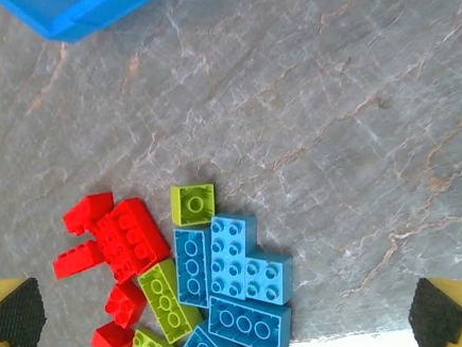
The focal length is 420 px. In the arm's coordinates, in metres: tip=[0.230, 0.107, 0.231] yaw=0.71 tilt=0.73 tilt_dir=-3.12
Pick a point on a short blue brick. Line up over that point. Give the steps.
Short blue brick: at (256, 325)
Where the gripper would land: (412, 188)
Error right in the image ≈ -0.104 m
Error up in the image ≈ -0.109 m
Image right, in the arm's axes = (cos(yaw), sin(yaw)) = (cos(0.71), sin(0.71)) = (0.758, 0.652)
Image up, in the arm's axes = (-sin(yaw), cos(yaw)) = (-0.652, 0.758)
Move = error right * image right + error up * image up = -0.104 * (0.758, 0.652) + (-0.109) * (-0.652, 0.758) = (-0.008, -0.150) m
Target = tip + move = (0.230, 0.107) + (-0.008, -0.150) = (0.222, -0.043) m
Distance to move = sqrt((-0.008)^2 + (-0.150)^2) = 0.150 m
Lined up already (within 0.02 m)? 0.150 >= 0.02, so no
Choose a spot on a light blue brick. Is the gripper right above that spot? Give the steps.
Light blue brick: at (233, 231)
Where the gripper would land: (412, 188)
Error right in the image ≈ -0.126 m
Error up in the image ≈ -0.041 m
Image right, in the arm's axes = (cos(yaw), sin(yaw)) = (cos(0.71), sin(0.71)) = (0.758, 0.652)
Image up, in the arm's axes = (-sin(yaw), cos(yaw)) = (-0.652, 0.758)
Move = error right * image right + error up * image up = -0.126 * (0.758, 0.652) + (-0.041) * (-0.652, 0.758) = (-0.069, -0.113) m
Target = tip + move = (0.230, 0.107) + (-0.069, -0.113) = (0.161, -0.006) m
Distance to move = sqrt((-0.069)^2 + (-0.113)^2) = 0.132 m
Lined up (within 0.02 m)? 0.132 >= 0.02, so no
